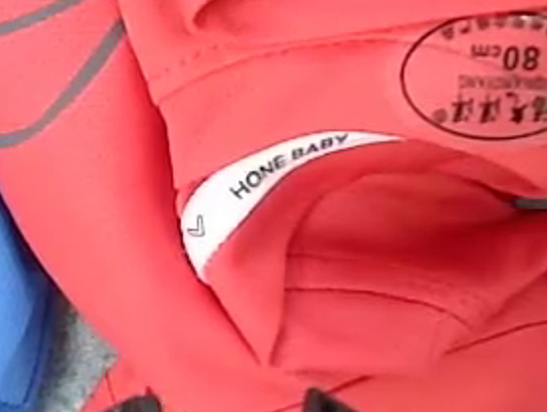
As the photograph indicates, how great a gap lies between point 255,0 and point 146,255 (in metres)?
0.045

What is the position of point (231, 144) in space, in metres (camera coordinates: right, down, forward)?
(-0.007, -0.010, 0.147)

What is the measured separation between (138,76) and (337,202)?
0.045 m

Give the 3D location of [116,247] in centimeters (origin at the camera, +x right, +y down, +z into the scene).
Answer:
(-2.6, 0.7, 15.1)

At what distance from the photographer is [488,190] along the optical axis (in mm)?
178

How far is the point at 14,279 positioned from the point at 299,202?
0.055 metres

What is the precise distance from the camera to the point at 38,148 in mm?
147

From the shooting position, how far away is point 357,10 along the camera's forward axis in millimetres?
141

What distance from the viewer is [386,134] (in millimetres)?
149

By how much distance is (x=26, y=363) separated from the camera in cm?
17.1

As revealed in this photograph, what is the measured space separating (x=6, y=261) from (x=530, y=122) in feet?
0.309

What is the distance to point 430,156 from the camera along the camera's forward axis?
0.165 m

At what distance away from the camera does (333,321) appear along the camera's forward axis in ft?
0.532

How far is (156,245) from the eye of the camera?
15.2 centimetres

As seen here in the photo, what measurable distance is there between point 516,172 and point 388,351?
0.038 metres

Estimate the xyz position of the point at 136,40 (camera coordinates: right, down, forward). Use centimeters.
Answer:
(-2.2, -2.6, 14.3)

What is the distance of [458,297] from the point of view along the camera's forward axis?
0.547 ft

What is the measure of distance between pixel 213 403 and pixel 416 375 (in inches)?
1.57
